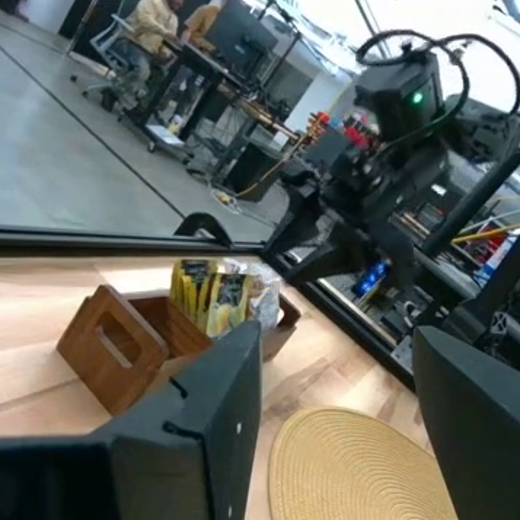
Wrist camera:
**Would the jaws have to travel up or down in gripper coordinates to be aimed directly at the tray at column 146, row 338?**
down

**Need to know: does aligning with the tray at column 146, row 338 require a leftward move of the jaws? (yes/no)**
yes

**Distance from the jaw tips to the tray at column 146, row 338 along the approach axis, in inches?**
7.6 in

